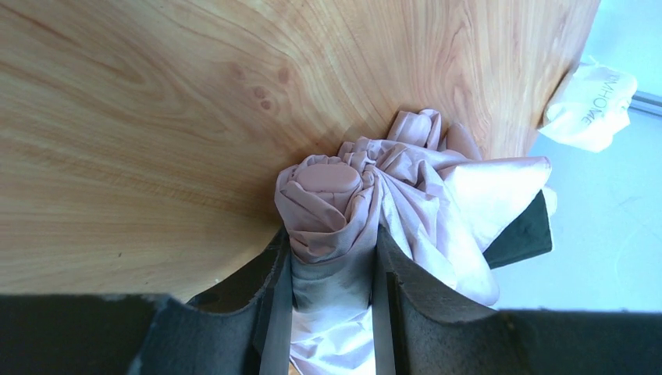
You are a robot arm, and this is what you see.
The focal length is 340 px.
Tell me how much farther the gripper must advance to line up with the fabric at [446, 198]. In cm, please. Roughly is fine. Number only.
2
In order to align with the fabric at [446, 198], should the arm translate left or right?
right
